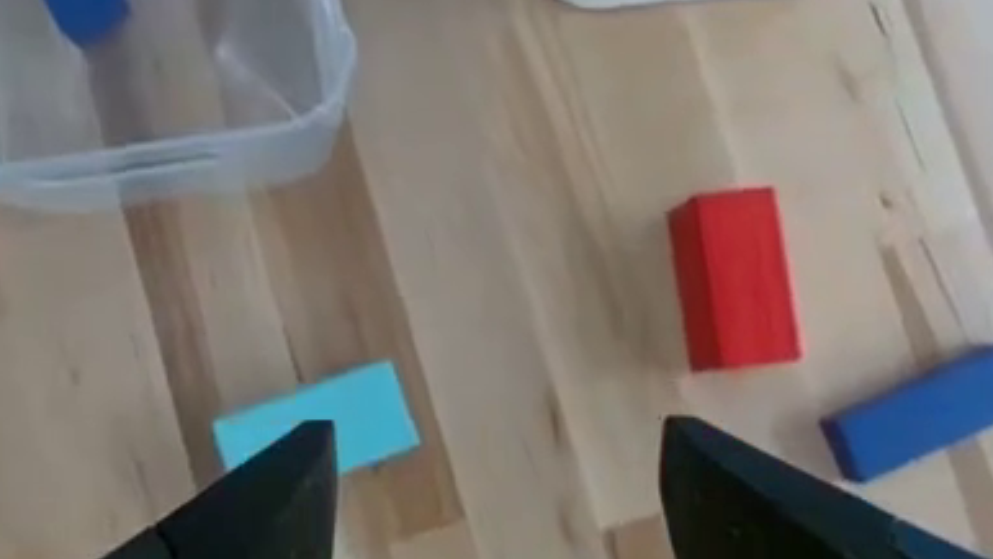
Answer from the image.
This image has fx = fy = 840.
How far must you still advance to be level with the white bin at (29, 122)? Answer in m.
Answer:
0.210 meters forward.
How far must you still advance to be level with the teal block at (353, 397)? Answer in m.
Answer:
0.147 meters forward.
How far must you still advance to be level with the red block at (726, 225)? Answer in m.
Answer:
0.179 meters forward.
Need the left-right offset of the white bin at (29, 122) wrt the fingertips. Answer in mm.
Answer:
157 millimeters to the left to line up with the white bin at (29, 122).
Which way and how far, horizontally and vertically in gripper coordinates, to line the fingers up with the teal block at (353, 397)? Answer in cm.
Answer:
Aligning the claw with the teal block at (353, 397) in the gripper's own frame takes 3.6 centimeters to the left and 6.6 centimeters down.
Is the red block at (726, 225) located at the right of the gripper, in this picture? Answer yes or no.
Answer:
Yes
